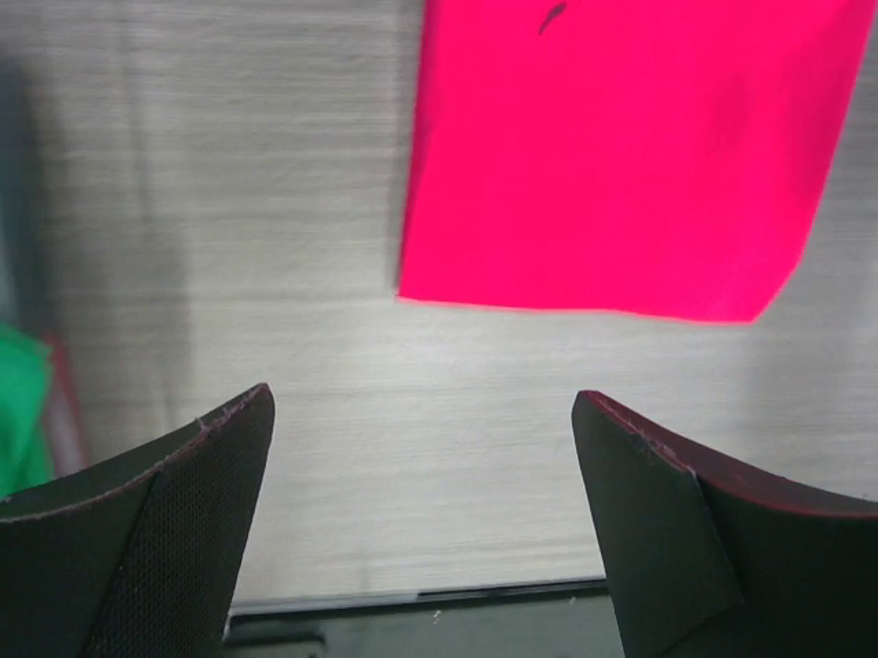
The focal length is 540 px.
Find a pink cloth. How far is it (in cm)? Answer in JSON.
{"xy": [623, 154], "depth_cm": 30.4}
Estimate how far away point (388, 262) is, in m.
0.320
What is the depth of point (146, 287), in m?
0.308
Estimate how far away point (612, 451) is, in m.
0.118
